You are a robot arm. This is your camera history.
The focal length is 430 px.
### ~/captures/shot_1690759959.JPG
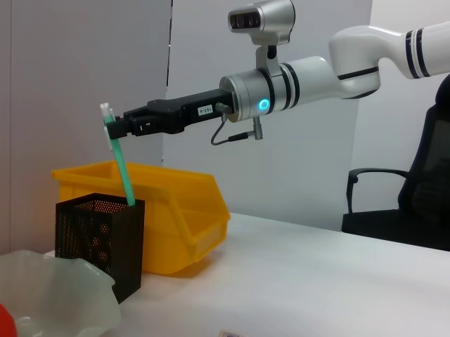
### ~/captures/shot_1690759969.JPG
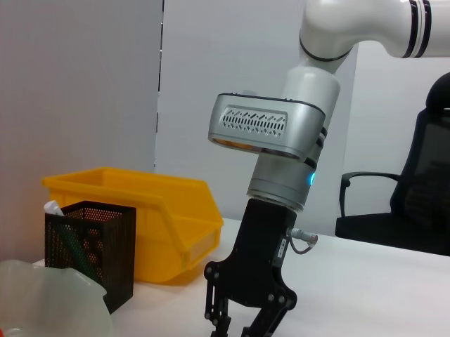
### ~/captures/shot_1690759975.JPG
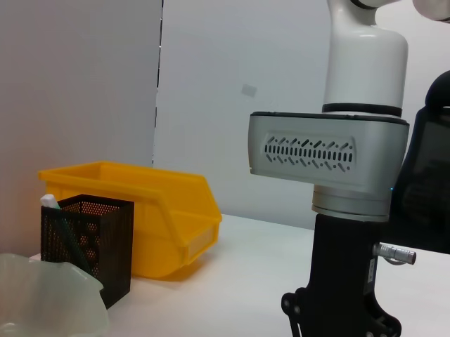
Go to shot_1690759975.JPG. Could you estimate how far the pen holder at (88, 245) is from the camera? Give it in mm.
438 mm
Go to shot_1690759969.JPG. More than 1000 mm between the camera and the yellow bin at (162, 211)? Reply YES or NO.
NO
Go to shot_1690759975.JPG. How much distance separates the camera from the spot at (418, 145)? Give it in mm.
2197 mm
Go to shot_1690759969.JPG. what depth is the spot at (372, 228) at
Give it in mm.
1962 mm
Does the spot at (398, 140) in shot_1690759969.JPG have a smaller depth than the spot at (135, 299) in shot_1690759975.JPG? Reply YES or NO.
NO
